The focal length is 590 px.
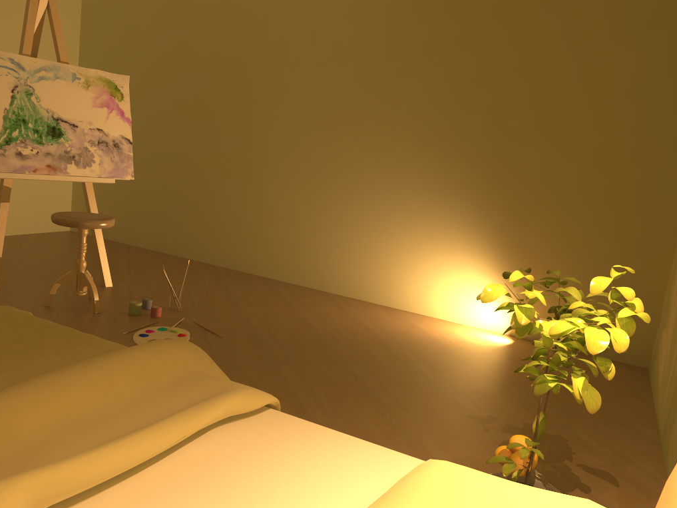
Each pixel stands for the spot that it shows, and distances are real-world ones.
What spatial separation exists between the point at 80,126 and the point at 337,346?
2.19m

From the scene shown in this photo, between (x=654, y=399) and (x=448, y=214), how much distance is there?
1750 millimetres

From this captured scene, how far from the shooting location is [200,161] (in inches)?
202

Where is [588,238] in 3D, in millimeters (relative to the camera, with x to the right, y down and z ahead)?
(1639, -100, 3869)

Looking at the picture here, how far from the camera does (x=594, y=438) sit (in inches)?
104

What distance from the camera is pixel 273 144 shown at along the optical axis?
480 cm

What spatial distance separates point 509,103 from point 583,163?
0.63 meters

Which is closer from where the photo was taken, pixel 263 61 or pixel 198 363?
pixel 198 363

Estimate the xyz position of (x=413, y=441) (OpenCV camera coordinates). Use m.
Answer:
(0.31, 0.76, 2.40)

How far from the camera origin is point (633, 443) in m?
2.66

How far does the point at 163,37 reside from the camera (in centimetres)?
515

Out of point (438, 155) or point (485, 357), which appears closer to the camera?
point (485, 357)

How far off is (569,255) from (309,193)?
1.99 meters

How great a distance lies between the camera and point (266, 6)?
4.69m

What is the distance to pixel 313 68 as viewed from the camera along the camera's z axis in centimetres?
458

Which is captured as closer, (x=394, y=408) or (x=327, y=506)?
(x=327, y=506)

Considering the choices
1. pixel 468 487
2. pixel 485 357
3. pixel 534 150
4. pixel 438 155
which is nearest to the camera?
pixel 468 487

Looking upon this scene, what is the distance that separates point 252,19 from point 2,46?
2115mm

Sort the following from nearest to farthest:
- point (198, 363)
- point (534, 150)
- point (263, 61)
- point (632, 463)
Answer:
point (198, 363) < point (632, 463) < point (534, 150) < point (263, 61)

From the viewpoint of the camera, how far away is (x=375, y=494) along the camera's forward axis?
1.30 m

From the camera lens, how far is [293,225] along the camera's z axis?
4796 millimetres

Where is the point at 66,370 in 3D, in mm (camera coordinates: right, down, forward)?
(-679, 291, 1472)

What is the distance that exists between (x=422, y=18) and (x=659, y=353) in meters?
2.68
